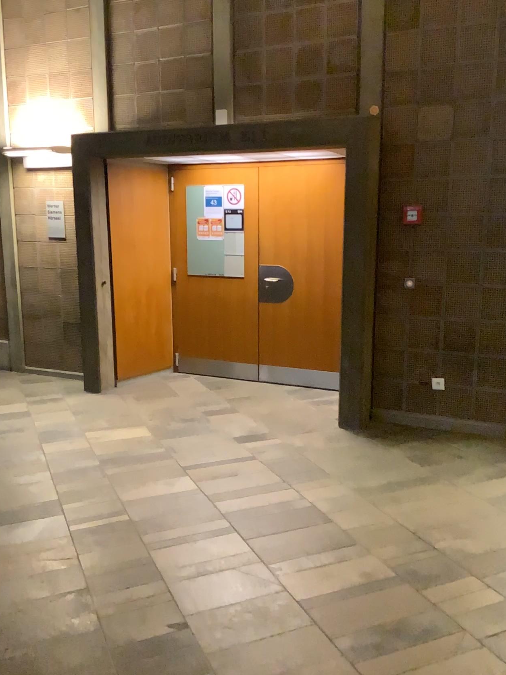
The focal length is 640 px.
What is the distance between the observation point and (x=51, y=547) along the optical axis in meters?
3.02

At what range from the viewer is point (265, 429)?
4786mm

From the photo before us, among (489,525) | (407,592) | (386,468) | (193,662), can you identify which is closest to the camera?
(193,662)

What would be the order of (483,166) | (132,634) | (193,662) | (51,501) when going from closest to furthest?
1. (193,662)
2. (132,634)
3. (51,501)
4. (483,166)

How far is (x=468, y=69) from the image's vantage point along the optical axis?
14.4 ft

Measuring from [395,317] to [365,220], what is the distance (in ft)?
2.52

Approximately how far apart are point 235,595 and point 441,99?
3580 millimetres

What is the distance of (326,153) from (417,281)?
1.15m

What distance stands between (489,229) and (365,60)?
1525 mm

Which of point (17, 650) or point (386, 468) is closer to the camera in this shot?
point (17, 650)

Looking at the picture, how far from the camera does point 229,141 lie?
15.9ft

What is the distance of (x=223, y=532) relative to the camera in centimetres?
318

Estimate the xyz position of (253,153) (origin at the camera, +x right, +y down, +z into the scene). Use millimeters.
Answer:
(7, -1358, 4754)

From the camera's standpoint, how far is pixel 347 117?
15.5ft

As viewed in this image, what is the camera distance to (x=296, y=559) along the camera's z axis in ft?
9.58

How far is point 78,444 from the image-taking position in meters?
4.40

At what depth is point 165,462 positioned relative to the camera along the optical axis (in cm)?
409

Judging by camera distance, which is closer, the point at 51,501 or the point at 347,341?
the point at 51,501

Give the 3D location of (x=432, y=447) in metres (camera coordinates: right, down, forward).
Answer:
(1.24, 0.76, 4.41)

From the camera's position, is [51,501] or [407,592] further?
[51,501]

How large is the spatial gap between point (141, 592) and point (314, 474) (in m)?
1.53

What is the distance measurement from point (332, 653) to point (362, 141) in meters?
3.52

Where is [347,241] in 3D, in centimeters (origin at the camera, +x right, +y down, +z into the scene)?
(70, -71, 476)
